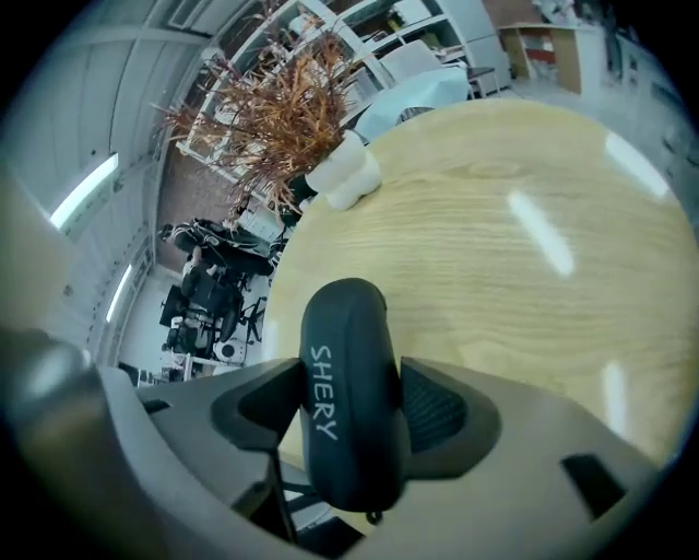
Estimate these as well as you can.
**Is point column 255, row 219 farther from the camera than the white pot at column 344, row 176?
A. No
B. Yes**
B

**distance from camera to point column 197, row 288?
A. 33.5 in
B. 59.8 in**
B

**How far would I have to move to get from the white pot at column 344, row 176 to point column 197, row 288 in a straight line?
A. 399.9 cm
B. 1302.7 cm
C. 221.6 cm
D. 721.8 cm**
C

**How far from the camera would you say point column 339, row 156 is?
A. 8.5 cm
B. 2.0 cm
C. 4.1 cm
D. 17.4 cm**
D

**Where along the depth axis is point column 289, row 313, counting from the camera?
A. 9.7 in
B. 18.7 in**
A

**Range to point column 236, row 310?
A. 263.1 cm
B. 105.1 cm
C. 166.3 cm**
C

